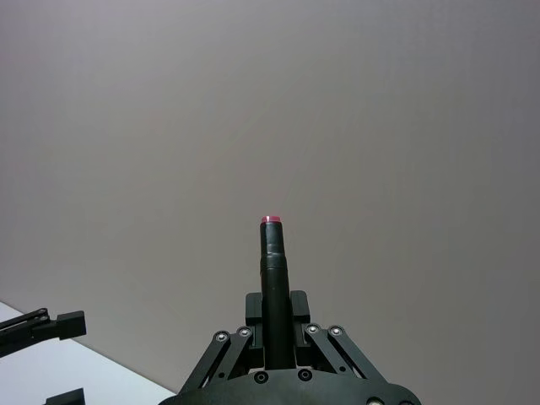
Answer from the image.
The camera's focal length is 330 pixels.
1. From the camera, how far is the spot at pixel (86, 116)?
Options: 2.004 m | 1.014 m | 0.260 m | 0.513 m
0.513 m
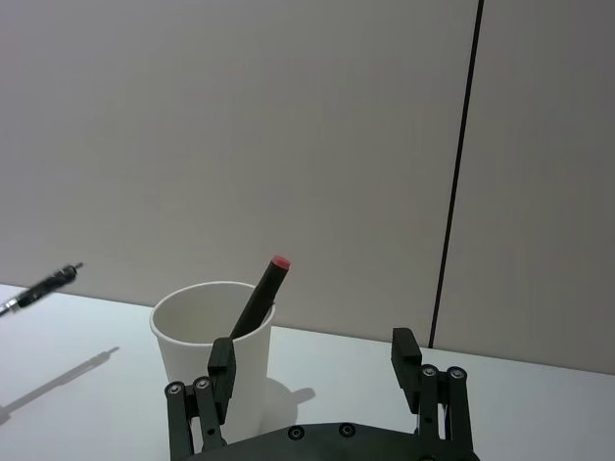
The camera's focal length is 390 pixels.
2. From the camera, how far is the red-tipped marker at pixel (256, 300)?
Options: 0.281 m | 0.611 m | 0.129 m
0.281 m
